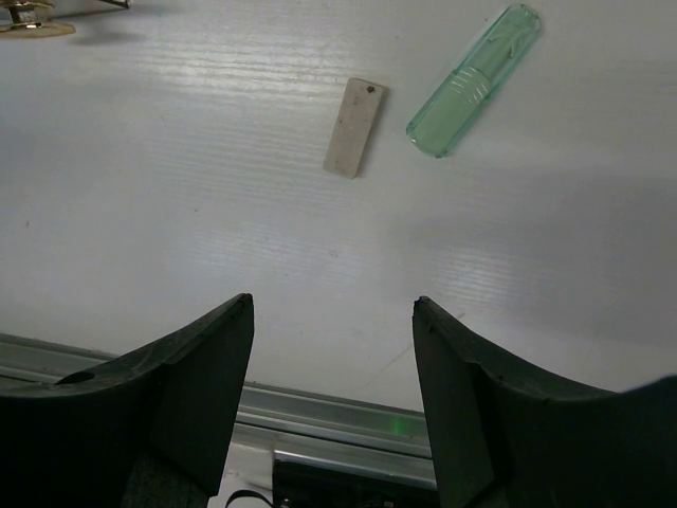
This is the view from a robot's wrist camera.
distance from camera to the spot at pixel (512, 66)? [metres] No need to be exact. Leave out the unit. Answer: 0.22
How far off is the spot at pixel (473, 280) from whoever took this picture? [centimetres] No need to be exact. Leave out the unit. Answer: 27
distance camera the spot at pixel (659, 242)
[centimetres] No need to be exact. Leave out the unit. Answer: 24
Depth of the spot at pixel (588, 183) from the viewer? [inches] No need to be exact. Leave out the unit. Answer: 9
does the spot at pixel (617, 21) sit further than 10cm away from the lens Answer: Yes.
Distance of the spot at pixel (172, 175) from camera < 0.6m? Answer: Yes.
